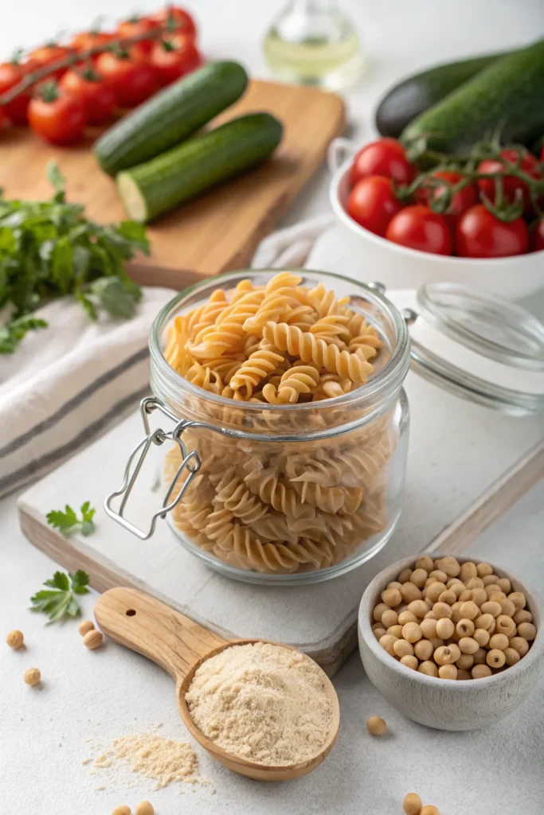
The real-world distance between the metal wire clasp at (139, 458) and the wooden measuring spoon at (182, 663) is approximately 8.6 cm.
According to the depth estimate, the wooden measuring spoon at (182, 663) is 55.2 cm from the camera.
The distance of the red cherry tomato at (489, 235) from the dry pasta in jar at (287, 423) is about 24.4 cm.
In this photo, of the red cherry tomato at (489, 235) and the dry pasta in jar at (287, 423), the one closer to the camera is the dry pasta in jar.
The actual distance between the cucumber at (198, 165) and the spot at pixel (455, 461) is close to 30.8 cm.
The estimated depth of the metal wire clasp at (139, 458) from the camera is 57.9 cm.
